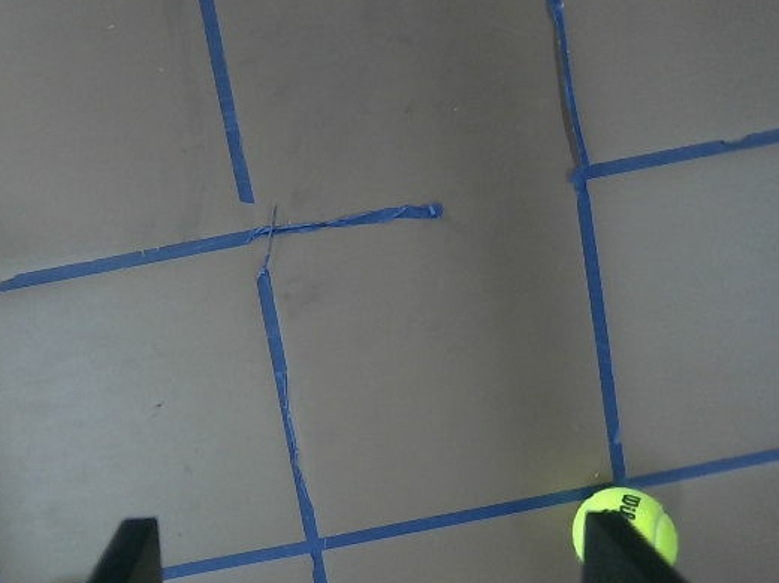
### How far ahead of your fingertips is the tennis ball at pixel 639,509, counting only the way the gripper faces? Tell me briefly.
31.6 centimetres more.

### For alignment with the tennis ball at pixel 639,509, what lateral step should the arm take? Tell me briefly.
Roughly 21.2 centimetres right for the tennis ball at pixel 639,509.

